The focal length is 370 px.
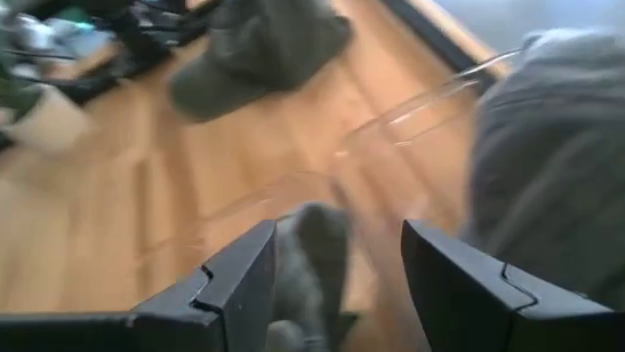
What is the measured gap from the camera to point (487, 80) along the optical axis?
1.222 feet

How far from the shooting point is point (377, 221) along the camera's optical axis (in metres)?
0.340

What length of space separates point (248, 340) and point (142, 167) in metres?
0.488

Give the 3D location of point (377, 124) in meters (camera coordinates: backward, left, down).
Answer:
(-0.402, -0.071, -0.057)

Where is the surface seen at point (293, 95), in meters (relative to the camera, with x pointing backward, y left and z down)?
(-0.476, 0.025, -0.105)

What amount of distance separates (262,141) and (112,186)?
0.231 meters

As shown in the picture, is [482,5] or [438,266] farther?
[482,5]

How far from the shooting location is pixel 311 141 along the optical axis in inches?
16.64

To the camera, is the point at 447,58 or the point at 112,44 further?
the point at 112,44

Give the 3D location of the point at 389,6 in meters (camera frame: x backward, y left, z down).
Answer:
(-0.499, -0.105, -0.233)

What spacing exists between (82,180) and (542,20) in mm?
1728

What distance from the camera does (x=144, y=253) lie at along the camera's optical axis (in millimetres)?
420

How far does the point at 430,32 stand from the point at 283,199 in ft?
0.870

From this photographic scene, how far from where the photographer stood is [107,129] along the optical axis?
1.931ft

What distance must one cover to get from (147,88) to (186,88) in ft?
0.503

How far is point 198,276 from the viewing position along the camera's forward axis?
69mm

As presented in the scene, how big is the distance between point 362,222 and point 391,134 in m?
0.104

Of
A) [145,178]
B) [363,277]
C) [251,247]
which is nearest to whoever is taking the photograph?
[251,247]

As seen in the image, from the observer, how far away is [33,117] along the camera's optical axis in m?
0.552

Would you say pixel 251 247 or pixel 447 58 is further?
pixel 447 58

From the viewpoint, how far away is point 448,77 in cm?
40.2

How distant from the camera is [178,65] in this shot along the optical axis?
61.9 centimetres

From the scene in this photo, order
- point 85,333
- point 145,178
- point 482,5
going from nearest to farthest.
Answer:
point 85,333 < point 145,178 < point 482,5
